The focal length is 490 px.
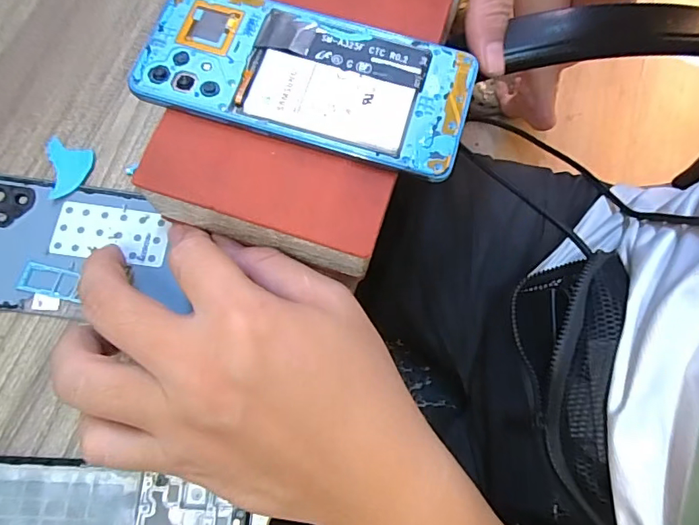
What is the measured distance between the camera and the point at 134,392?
0.605 feet

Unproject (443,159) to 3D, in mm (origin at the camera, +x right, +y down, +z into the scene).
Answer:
(43, -47, 227)

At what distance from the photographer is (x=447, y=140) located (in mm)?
231

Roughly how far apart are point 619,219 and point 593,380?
0.168 meters

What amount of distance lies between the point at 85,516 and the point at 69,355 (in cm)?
8.6

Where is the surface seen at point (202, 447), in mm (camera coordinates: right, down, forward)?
(-57, 71, 191)

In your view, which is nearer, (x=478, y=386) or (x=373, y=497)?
(x=373, y=497)

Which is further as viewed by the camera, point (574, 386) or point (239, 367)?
point (574, 386)

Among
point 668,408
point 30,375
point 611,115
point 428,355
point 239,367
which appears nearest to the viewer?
point 239,367

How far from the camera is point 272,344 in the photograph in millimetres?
184

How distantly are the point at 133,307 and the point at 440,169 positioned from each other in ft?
0.470

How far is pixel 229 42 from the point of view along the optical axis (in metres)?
0.243

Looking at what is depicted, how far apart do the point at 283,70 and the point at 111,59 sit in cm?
12.6

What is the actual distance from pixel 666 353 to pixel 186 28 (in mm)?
304

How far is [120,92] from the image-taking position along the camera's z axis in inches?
11.32

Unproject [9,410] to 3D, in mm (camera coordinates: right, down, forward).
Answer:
(-160, 70, 233)

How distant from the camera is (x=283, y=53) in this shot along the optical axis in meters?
0.241

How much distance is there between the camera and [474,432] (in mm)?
386

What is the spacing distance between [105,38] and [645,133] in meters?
1.176

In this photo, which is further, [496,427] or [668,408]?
[496,427]

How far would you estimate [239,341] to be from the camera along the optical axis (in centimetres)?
18.0

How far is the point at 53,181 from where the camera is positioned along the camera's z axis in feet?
0.876

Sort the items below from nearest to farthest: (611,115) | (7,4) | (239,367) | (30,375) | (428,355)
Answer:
(239,367), (30,375), (7,4), (428,355), (611,115)
